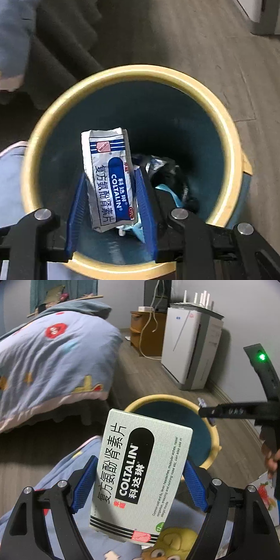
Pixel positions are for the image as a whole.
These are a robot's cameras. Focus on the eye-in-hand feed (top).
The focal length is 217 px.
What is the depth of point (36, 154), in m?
0.271
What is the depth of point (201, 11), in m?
0.687
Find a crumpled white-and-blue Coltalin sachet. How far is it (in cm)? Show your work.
Location: (109, 176)
Edges: (103, 130), (116, 228)
Apparent size = sqrt((116 - 103)^2 + (228 - 130)^2) = 99 px
Real size ≈ 5.6 cm
Depth = focal length * real size / apparent size = 217 * 5.6 / 99 = 12.3 cm
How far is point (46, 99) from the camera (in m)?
0.481
